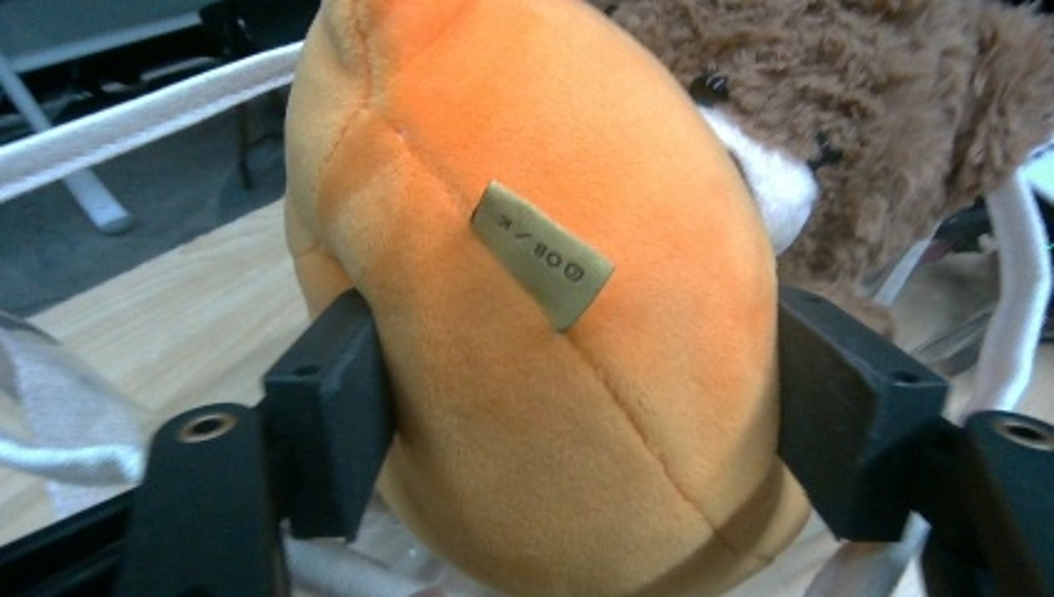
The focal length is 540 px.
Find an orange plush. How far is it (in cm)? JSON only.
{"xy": [587, 478], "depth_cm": 8.1}
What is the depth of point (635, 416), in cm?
7.9
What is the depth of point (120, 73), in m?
1.694
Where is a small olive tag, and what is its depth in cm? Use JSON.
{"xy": [555, 264], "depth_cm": 7.7}
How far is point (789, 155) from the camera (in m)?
0.152
